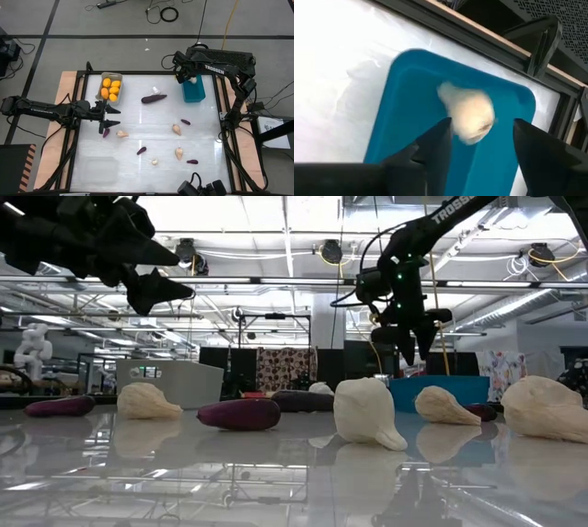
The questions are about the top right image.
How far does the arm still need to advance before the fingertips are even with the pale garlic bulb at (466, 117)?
I'd say 0.055 meters.
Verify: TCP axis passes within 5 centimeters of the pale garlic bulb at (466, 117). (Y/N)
Y.
